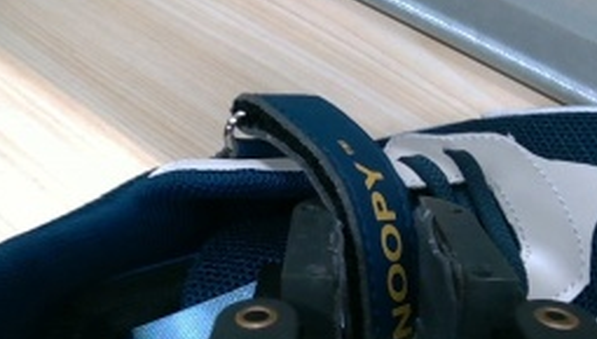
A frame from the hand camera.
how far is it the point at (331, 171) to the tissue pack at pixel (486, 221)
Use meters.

no tissue pack in view

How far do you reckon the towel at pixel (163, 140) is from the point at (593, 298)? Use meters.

towel not found

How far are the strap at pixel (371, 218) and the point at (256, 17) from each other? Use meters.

0.173

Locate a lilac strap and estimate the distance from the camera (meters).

not in the image

